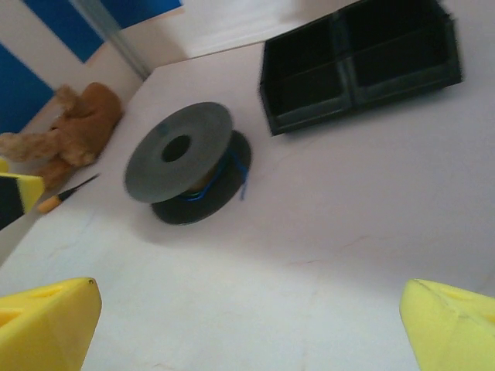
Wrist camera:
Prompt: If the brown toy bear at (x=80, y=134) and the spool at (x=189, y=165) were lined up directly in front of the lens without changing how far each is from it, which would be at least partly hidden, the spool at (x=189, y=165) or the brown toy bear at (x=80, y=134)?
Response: the brown toy bear

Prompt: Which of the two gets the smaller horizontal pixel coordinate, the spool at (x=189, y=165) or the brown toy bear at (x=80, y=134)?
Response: the brown toy bear

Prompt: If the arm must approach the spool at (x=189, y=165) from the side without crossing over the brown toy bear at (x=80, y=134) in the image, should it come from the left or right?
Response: right

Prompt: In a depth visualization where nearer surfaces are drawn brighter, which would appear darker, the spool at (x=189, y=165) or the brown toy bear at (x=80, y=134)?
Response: the brown toy bear

